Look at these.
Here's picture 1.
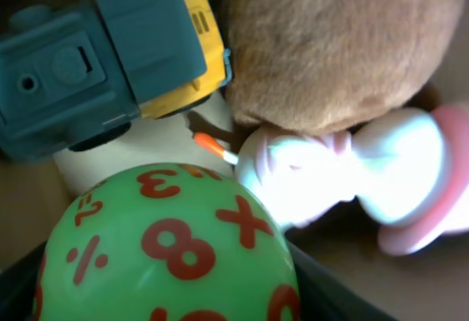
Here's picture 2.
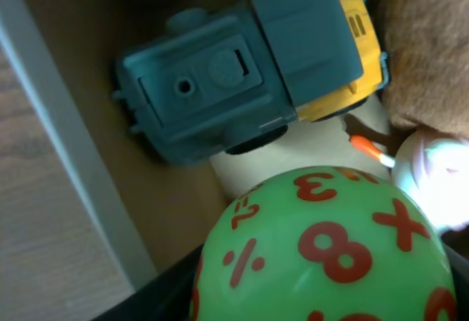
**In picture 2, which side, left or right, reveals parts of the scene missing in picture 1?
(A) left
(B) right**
(A) left

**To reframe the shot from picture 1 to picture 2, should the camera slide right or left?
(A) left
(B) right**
(A) left

